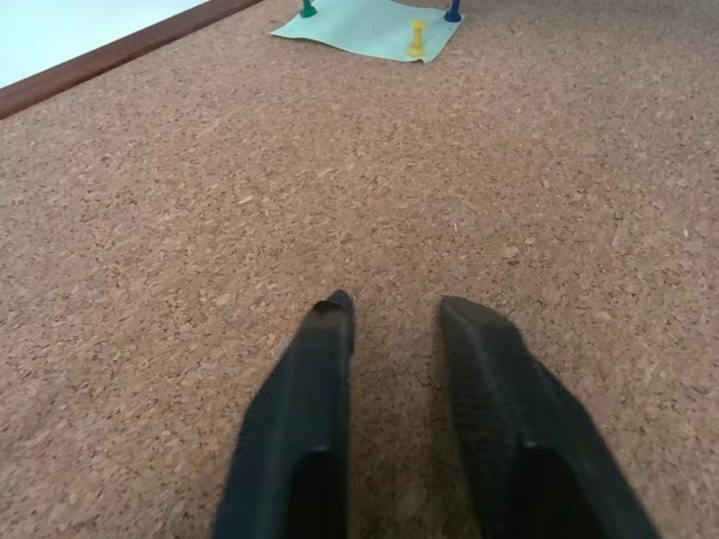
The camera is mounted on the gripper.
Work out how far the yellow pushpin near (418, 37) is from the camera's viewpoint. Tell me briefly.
Along the camera's viewing axis, the yellow pushpin near (418, 37) is 19 centimeters out.
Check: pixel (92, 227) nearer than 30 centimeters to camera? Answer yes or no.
Yes
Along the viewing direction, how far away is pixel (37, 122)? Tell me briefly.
Pixel (37, 122) is at a depth of 17 centimeters.
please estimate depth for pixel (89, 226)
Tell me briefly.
In this image, the depth of pixel (89, 226) is roughly 13 centimeters.
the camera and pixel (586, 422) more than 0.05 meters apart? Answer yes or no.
Yes
